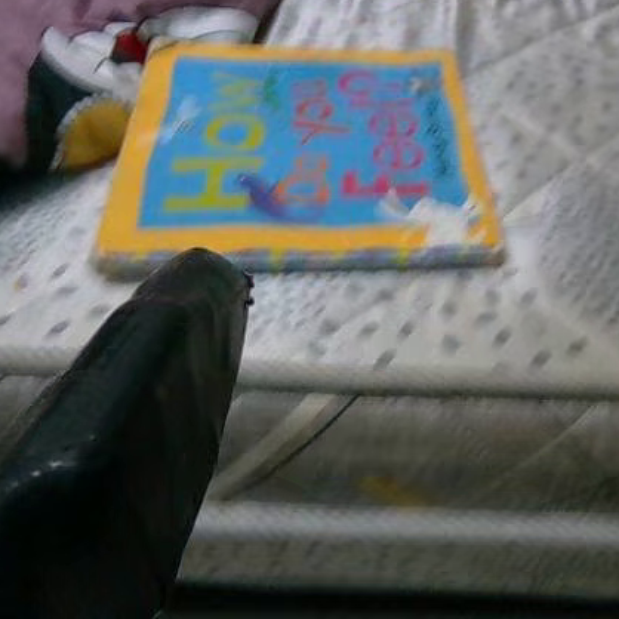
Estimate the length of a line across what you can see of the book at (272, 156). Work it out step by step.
Real size: about 19.0 cm
Edge pixels: (115, 162), (478, 149)
Size in the image = sqrt((478 - 115)^2 + (162 - 149)^2) = 363 px
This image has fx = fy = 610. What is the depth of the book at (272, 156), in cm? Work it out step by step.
Depth = focal length * real size / size in the image = 610 * 19.0 / 363 = 31.9 cm
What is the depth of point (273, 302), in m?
0.27
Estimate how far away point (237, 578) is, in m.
0.35
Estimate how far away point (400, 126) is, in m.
0.34
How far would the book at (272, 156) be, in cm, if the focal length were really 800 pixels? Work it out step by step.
Depth = focal length * real size / size in the image = 800 * 19.0 / 363 = 41.9 cm
